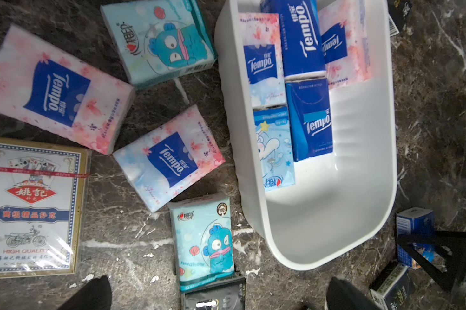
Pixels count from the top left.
Horizontally in the image, the pocket tissues is, relative to the pink Tempo pack at (56, 89), to the right.
For the pink-and-blue Tempo pack at (168, 159) to line up with the gripper, a person would need to move it in this view to the right.
Horizontal move in the image needed to bring the pink-and-blue Tempo pack at (168, 159) to the storage box at (336, 215): right.
The storage box at (336, 215) is the target; the vertical direction the pink-and-blue Tempo pack at (168, 159) needs to travel in the image is down.
